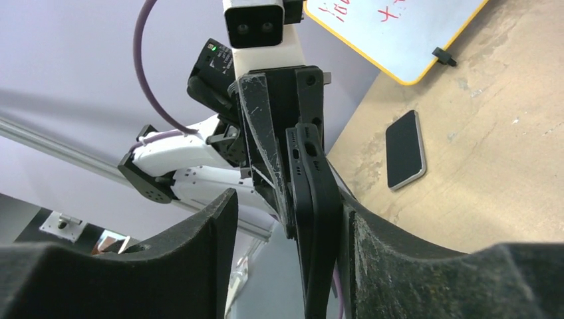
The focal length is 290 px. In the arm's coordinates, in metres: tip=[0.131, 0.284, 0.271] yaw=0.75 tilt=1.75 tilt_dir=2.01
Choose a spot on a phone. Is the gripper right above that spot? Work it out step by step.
Phone: pixel (404, 141)
Going straight down, the gripper lands: below the image
Error right in the image ≈ -0.007 m
Error up in the image ≈ 0.321 m
Image right, in the arm's axes = (cos(yaw), sin(yaw)) = (cos(0.75), sin(0.75)) = (0.732, 0.682)
Image up, in the arm's axes = (-sin(yaw), cos(yaw)) = (-0.682, 0.732)
Move = error right × image right + error up × image up = -0.007 × (0.732, 0.682) + 0.321 × (-0.682, 0.732) = (-0.224, 0.230) m
New position = tip + move = (0.131, 0.284) + (-0.224, 0.230) = (-0.093, 0.514) m
Length of the move = √((-0.224)² + 0.230²) = 0.321 m
Lined up (within 0.02 m)? 0.321 ≥ 0.02, so no
